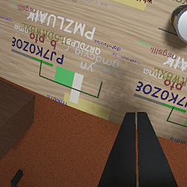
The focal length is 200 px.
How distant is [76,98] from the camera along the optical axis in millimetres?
547

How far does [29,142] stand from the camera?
2060mm

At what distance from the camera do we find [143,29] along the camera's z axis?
418mm

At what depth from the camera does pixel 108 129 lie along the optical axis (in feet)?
5.51

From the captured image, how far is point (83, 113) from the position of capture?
1.67 meters

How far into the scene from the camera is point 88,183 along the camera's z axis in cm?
210.0
